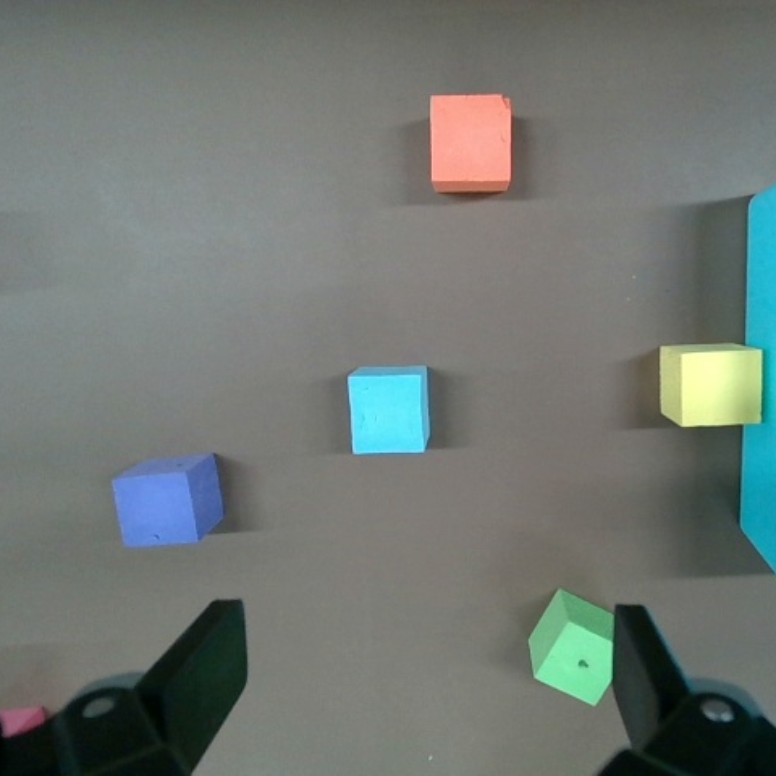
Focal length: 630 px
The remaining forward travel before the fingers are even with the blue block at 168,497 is 13.2 inches.
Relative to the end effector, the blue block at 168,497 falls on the left.
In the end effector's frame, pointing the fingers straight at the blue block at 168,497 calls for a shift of 9.2 inches left and 2.6 inches down.
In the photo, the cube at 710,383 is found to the right of the gripper.
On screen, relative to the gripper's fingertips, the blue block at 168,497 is higher.
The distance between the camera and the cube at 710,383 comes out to 19.2 inches.
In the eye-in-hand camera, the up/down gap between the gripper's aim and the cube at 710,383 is 1.1 inches up.
